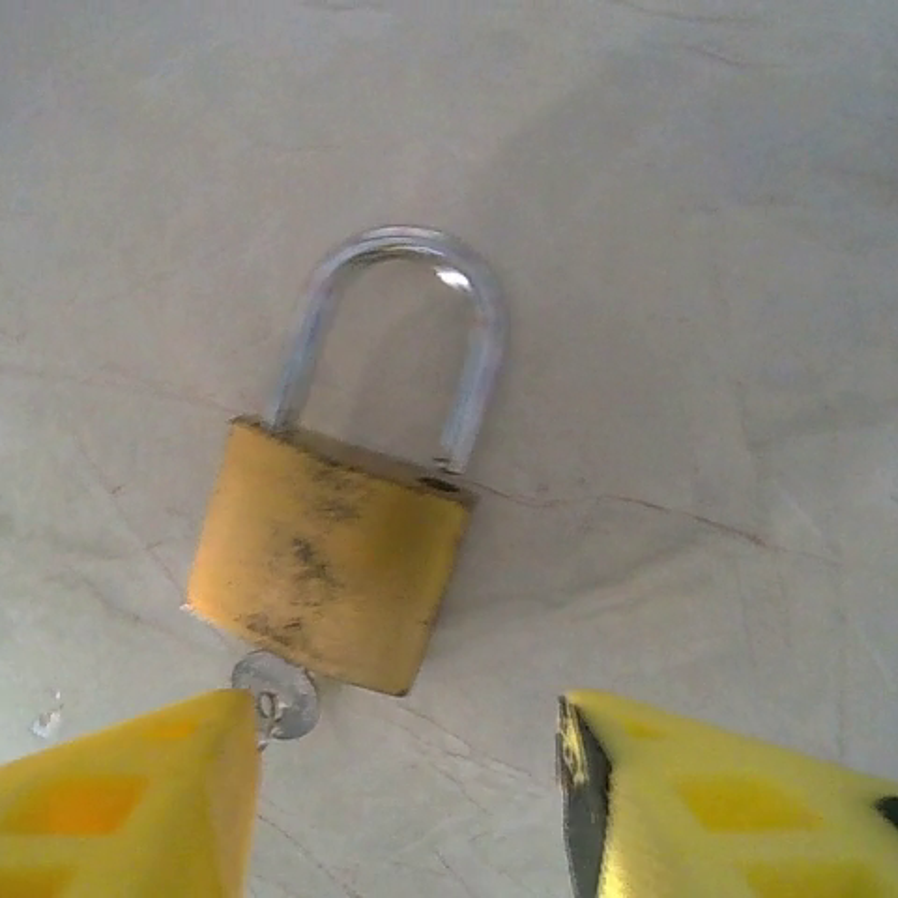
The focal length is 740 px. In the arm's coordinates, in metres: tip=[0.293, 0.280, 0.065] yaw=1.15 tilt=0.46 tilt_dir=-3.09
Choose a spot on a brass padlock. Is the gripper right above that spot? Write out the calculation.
Brass padlock: pixel (332, 537)
Where the gripper would land: (464, 615)
Offset right in the picture ≈ -0.021 m
Offset up in the picture ≈ 0.017 m
Picture right, in the arm's axes = (cos(yaw), sin(yaw)) = (cos(1.15), sin(1.15)) = (0.408, 0.913)
Picture up, in the arm's axes = (-sin(yaw), cos(yaw)) = (-0.913, 0.408)
Move = offset right × picture right + offset up × picture up = -0.021 × (0.408, 0.913) + 0.017 × (-0.913, 0.408) = (-0.024, -0.012) m
Goal = tip + move = (0.293, 0.280) + (-0.024, -0.012) = (0.269, 0.268) m
Length of the move = √((-0.024)² + (-0.012)²) = 0.027 m
Lined up (within 0.02 m)? 0.027 ≥ 0.02, so no
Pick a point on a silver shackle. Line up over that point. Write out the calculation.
Silver shackle: pixel (464, 272)
Where the gripper would land: (464, 615)
Offset right in the picture ≈ 0.001 m
Offset up in the picture ≈ 0.065 m
Picture right, in the arm's axes = (cos(yaw), sin(yaw)) = (cos(1.15), sin(1.15)) = (0.408, 0.913)
Picture up, in the arm's axes = (-sin(yaw), cos(yaw)) = (-0.913, 0.408)
Move = offset right × picture right + offset up × picture up = 0.001 × (0.408, 0.913) + 0.065 × (-0.913, 0.408) = (-0.059, 0.027) m
Goal = tip + move = (0.293, 0.280) + (-0.059, 0.027) = (0.234, 0.307) m
Length of the move = √((-0.059)² + 0.027²) = 0.065 m
Lined up to begin with (within 0.02 m)? 0.065 ≥ 0.02, so no
